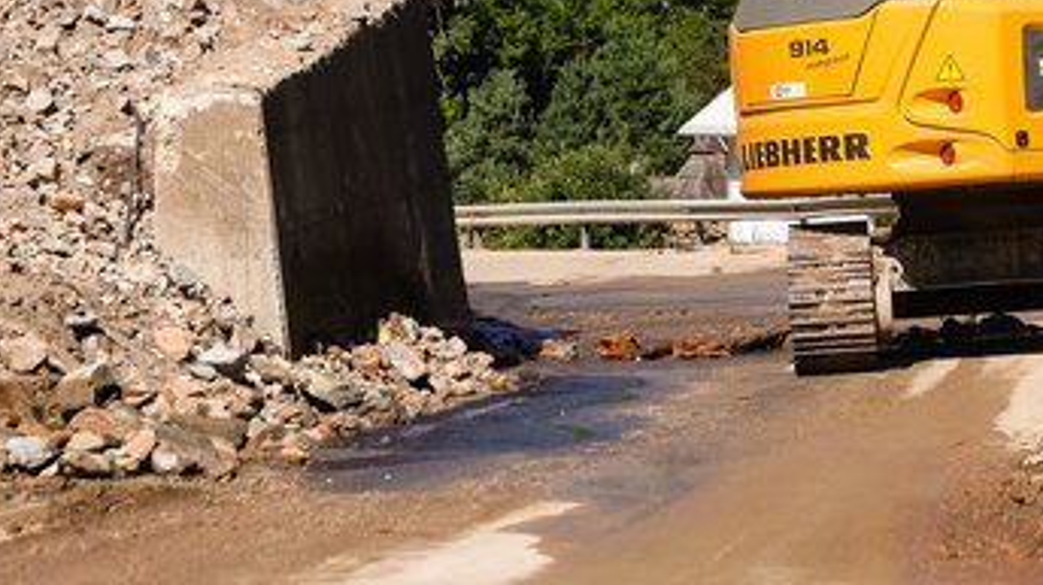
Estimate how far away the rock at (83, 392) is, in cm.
1564.1
